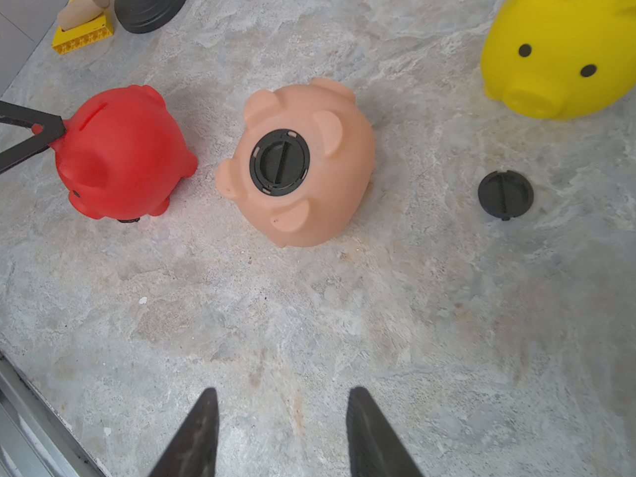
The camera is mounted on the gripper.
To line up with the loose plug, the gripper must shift right.
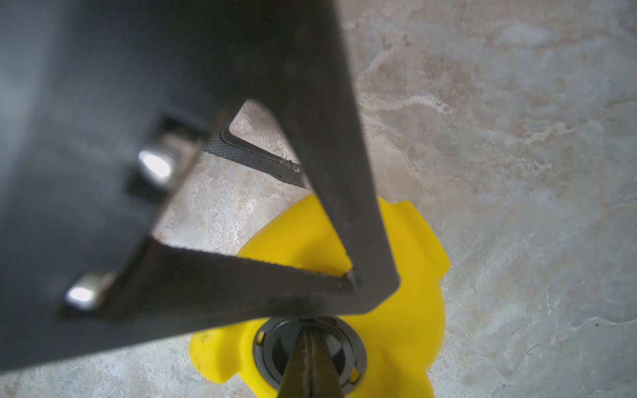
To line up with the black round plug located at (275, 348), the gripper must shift left.
